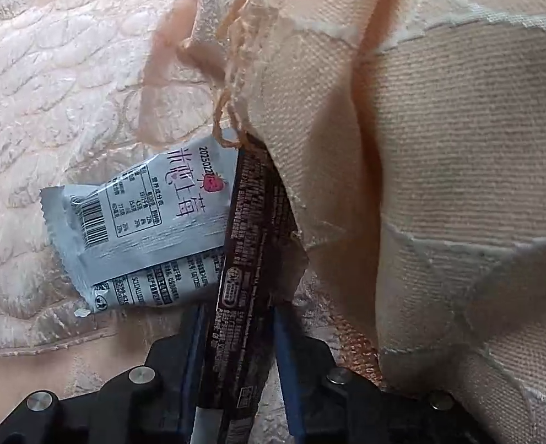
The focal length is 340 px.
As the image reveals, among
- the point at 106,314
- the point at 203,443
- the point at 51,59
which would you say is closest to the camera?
the point at 203,443

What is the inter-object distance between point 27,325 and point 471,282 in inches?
6.72

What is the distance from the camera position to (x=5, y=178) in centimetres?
14.1

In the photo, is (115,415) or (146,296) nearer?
(115,415)

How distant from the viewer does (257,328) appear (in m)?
0.112

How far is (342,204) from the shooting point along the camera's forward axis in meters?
0.055

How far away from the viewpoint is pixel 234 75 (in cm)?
6.9

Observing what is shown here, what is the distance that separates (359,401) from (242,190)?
0.243ft

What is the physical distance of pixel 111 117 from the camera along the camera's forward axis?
124 mm

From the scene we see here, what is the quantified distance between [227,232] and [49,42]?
18.3 centimetres

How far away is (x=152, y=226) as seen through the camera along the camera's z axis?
114mm

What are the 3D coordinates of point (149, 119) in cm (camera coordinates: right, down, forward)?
(-5.2, -4.4, 13.4)

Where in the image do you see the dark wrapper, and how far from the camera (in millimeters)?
[242,313], 111 millimeters

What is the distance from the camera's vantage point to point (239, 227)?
11.2cm

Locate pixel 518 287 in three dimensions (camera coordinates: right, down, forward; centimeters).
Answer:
(3.2, 0.8, 3.5)

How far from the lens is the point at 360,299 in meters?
0.070

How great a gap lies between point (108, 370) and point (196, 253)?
68mm

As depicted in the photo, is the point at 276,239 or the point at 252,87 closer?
the point at 252,87
